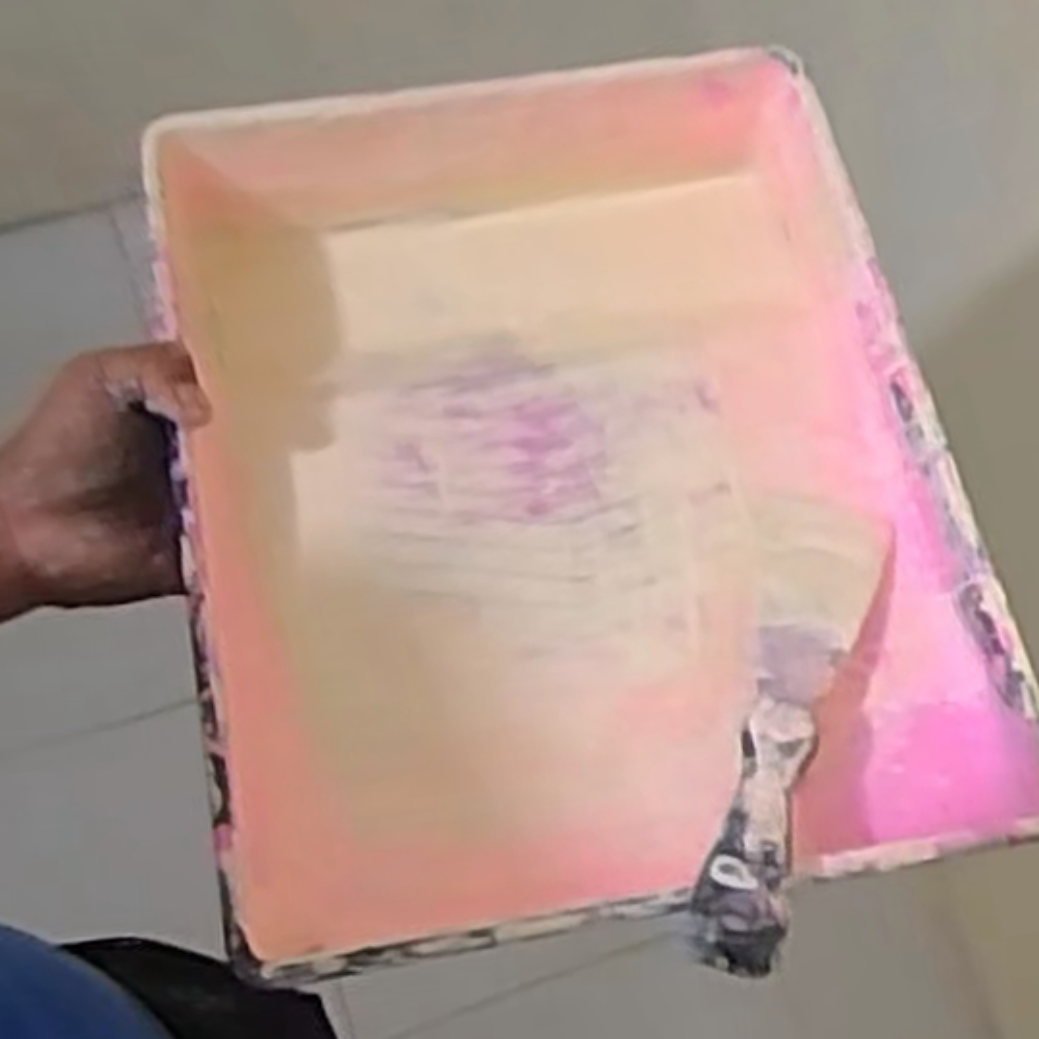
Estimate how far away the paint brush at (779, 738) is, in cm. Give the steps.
Edge pixels: (823, 501), (744, 976)
Actual span across the view ≈ 16.4 cm
Span in the image = √((823 - 744)² + (976 - 501)²) = 482 px
Focal length ≈ 1460 px
Depth = focal length · actual span / span in the image = 1460 · 16.4 / 482 = 49.7 cm
